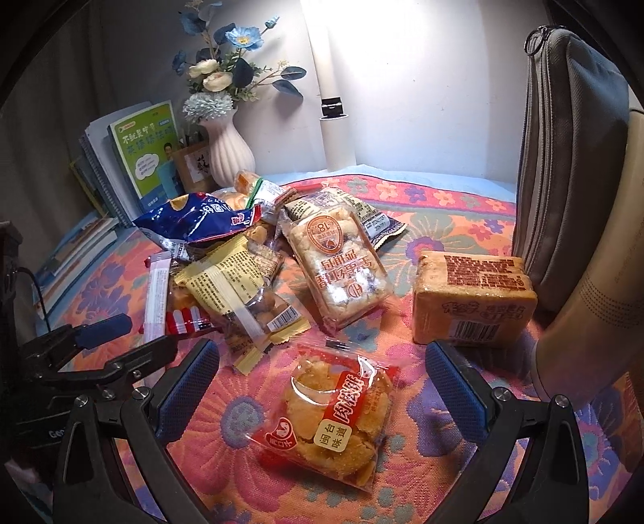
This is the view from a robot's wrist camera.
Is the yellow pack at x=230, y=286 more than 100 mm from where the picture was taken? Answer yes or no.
Yes
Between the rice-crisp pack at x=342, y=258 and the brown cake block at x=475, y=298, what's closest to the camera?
brown cake block
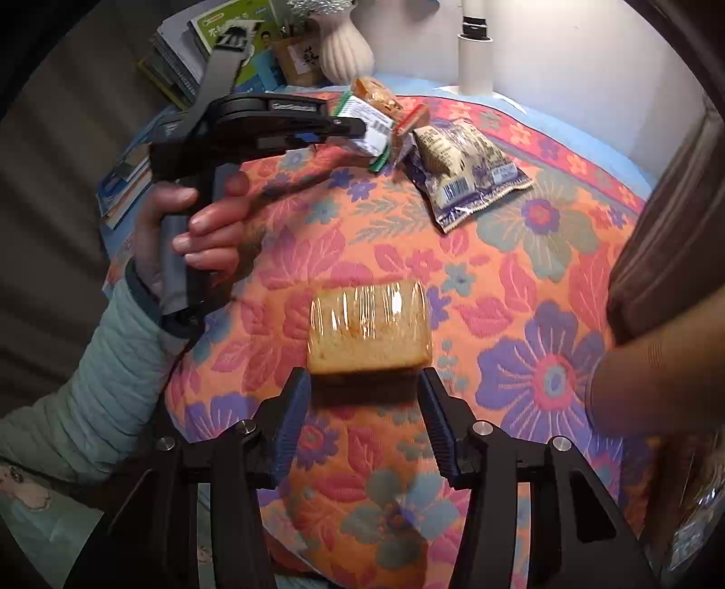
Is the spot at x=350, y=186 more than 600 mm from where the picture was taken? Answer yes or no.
No
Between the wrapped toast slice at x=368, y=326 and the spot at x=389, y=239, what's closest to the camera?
wrapped toast slice at x=368, y=326
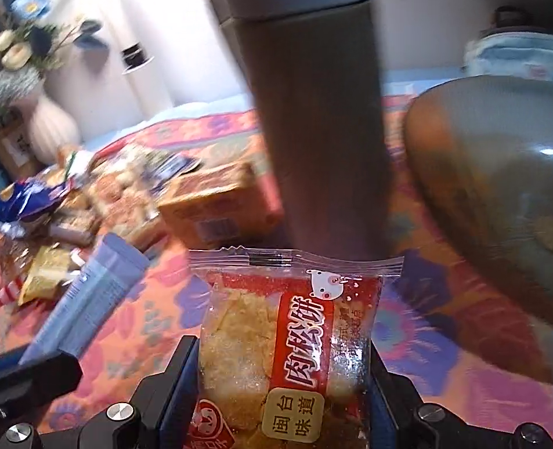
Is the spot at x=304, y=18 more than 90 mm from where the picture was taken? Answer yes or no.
Yes
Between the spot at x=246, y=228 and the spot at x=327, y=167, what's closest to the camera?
spot at x=327, y=167
